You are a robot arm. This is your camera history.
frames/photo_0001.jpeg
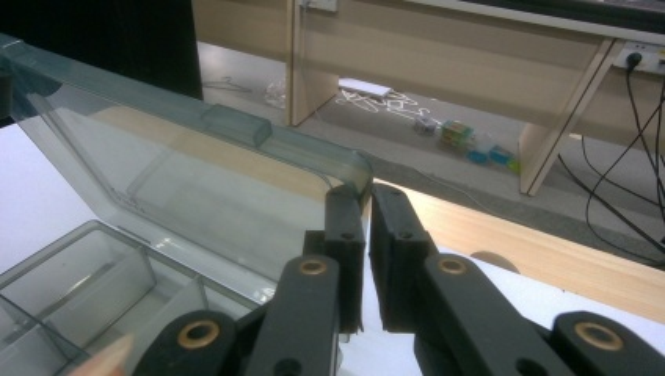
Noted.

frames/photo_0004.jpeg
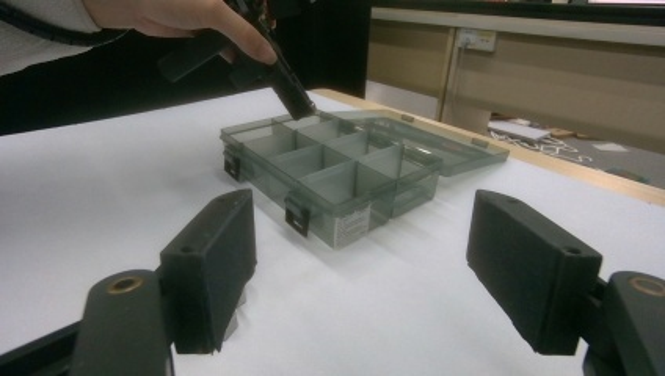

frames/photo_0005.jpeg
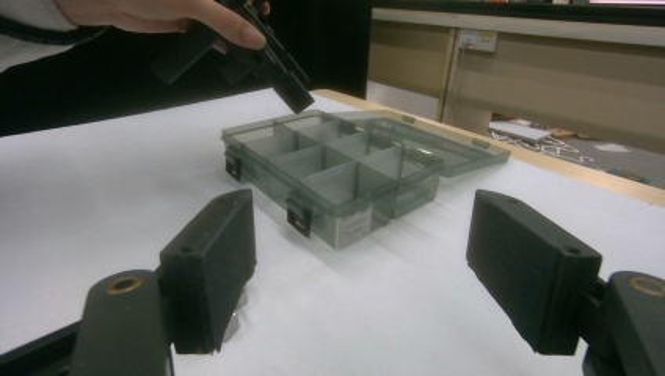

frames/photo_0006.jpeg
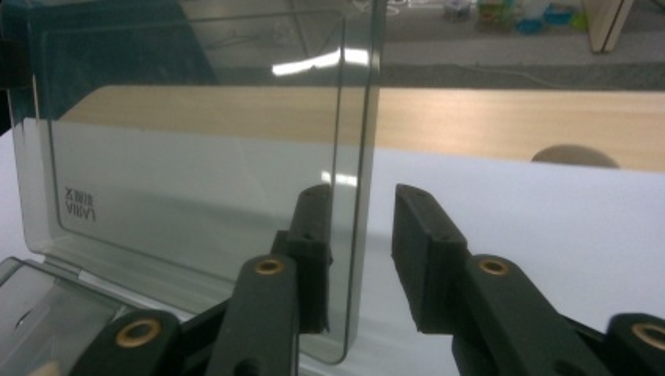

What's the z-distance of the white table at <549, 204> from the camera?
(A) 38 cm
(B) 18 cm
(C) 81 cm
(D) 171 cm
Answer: B
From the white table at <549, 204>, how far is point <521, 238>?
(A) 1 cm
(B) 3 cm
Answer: B
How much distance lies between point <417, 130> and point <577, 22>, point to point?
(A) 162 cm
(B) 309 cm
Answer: A
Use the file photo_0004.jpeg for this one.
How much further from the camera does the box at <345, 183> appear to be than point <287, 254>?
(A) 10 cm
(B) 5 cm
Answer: B
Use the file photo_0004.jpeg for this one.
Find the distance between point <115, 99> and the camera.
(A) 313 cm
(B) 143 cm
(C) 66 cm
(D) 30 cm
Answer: C
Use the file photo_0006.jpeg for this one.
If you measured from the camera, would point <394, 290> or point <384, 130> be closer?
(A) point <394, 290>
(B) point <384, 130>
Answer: A
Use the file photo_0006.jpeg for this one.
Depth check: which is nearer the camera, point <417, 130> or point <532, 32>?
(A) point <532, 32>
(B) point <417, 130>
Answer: B
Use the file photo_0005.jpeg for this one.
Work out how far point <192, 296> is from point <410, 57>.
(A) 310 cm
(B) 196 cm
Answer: B
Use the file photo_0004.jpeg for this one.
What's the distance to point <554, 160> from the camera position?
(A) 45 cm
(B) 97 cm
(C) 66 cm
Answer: A
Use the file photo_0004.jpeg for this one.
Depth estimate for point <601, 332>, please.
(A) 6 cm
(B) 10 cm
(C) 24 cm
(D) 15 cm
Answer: A
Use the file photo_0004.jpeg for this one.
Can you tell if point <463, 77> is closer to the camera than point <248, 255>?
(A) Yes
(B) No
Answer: B
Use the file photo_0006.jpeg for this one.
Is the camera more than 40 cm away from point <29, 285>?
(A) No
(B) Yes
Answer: A
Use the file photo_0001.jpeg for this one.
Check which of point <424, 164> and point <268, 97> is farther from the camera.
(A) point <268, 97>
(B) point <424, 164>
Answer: A
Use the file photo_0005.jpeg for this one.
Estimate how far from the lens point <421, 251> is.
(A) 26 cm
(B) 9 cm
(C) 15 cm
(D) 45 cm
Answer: A
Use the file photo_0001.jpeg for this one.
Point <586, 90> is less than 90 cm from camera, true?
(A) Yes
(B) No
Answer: B
